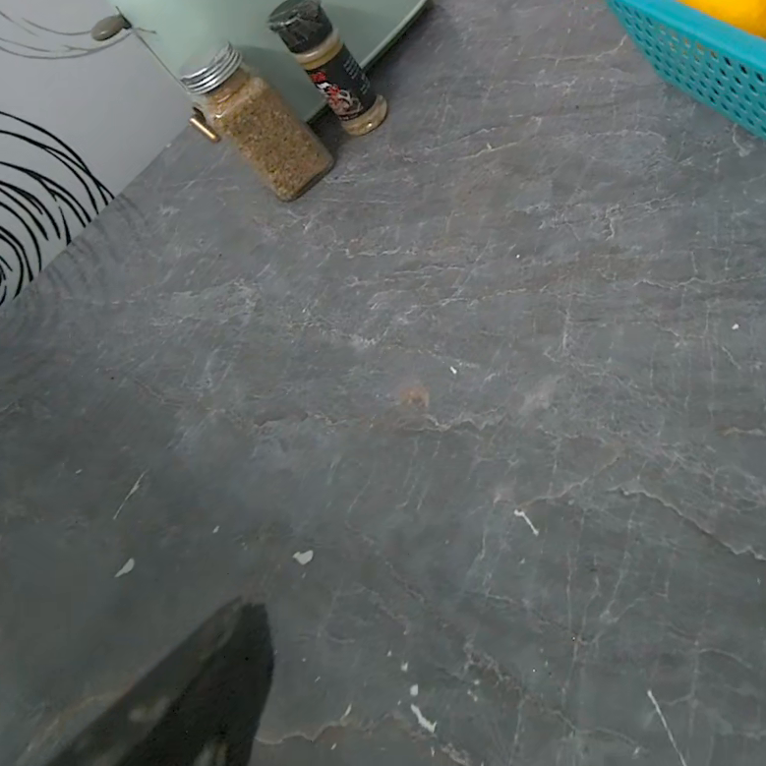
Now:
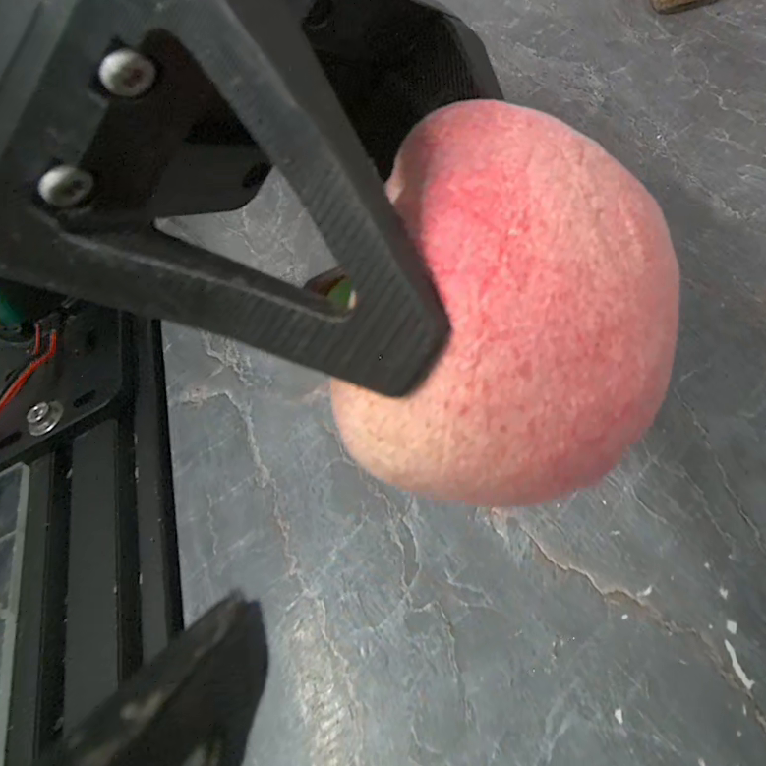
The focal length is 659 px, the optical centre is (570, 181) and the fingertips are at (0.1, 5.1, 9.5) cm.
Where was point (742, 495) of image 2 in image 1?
[407, 574]
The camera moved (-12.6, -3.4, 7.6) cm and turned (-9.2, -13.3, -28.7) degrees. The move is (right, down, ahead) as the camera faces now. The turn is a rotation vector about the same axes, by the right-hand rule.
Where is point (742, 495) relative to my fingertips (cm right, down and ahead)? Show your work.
In image 1: (407, 574)
Lens distortion: small
Corrected for the turn = (407, 574) rotated by (9.2, 13.3, 28.7) degrees = (440, 355)
Parallax in x = 440 - 742 = -302 px
Pixels from centre = 440 - 570 = -130 px
Depth = (focal length × move right - pixels from centre × move ahead) / parallax = (659 × (-12.6) - (-130) × 7.6) / (-302) = (-8303.4 - (-988)) / (-302) = -7315.4 / (-302) = 24.2 cm
Right of the camera ≈ 6.3 cm
Down from the camera ≈ 10.7 cm
Offset = (right, down, depth) - fingertips = (6.3, 10.7, 24.2) - (0.1, 5.1, 9.5) = (6.2, 5.6, 14.7) cm
Between the fingers? no
